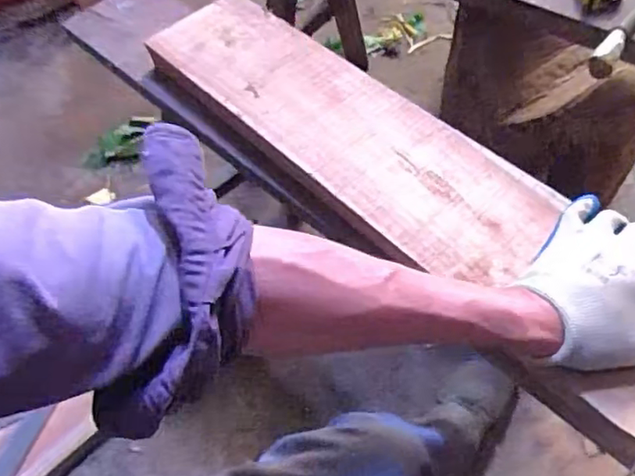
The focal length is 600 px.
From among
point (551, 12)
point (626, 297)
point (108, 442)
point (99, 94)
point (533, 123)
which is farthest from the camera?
point (99, 94)

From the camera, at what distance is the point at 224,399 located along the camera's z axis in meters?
0.987

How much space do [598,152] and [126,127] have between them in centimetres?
99.7

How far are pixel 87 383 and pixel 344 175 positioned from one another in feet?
1.074

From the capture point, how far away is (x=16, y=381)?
291mm

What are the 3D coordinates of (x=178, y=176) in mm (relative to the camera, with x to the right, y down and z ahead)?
(-71, -32, 320)

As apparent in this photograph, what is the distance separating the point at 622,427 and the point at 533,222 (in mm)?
183

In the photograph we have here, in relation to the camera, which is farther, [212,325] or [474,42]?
[474,42]

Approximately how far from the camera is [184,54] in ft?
2.351

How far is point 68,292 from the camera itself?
0.940ft

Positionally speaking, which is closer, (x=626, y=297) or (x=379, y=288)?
(x=379, y=288)

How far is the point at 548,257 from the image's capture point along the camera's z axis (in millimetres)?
463

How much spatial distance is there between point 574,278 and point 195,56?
49.4 centimetres

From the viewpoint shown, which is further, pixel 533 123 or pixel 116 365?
pixel 533 123

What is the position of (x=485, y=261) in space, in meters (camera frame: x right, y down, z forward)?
(0.142, 0.020, 0.496)

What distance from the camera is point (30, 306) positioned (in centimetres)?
27.5

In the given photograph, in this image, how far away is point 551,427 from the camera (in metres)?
0.875

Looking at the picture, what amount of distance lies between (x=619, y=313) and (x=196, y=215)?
0.300 m

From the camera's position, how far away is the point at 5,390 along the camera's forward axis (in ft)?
0.954

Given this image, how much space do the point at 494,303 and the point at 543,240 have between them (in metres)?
0.128

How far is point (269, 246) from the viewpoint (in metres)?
0.354

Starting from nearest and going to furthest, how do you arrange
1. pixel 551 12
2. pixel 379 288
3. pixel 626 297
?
pixel 379 288 → pixel 626 297 → pixel 551 12

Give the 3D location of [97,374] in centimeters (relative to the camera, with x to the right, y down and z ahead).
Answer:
(-10.7, 6.7, 30.7)
